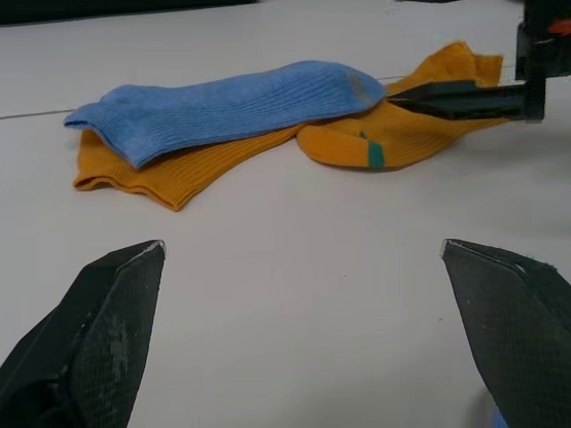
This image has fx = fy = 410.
In this image, the depth of pixel column 311, row 407 is roughly 0.15 m.
Of the pair pixel column 70, row 300 and pixel column 176, row 121, the one farther out is pixel column 176, row 121.
The depth at pixel column 350, row 215 is 0.23 m.
The direct distance between pixel column 464, row 247 and pixel column 350, row 215 works out to 0.14 m.
The camera is separated from pixel column 504, row 163 by 0.28 m.
The range from the camera to pixel column 308, row 304 is 0.18 m.
Pixel column 176, row 121 lies at a distance from pixel column 504, row 163 of about 0.22 m.
